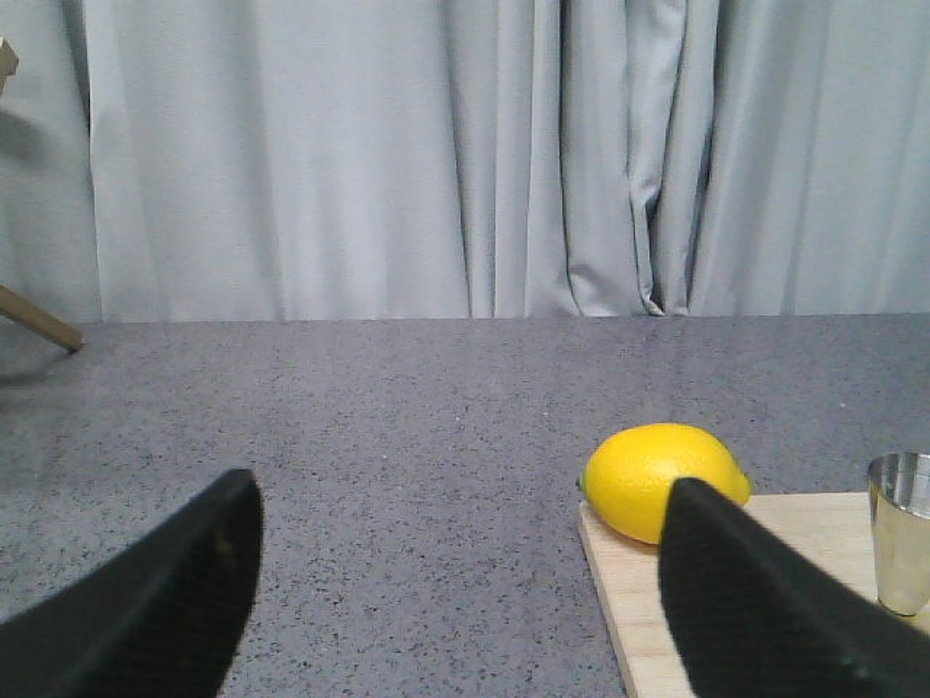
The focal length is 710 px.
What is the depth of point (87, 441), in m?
0.54
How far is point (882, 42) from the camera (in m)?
0.69
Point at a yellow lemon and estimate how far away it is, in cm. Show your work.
Position in the image: (628, 479)
Edges: (592, 507), (727, 447)
Size in the image = √((727 - 592)² + (507 - 447)²) = 148 px
Real size ≈ 8.1 cm
Depth = focal length × real size / size in the image = 710 × 8.1 / 148 = 38.9 cm
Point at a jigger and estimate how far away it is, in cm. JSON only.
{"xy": [898, 476], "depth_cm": 30.1}
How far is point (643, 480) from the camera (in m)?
0.39
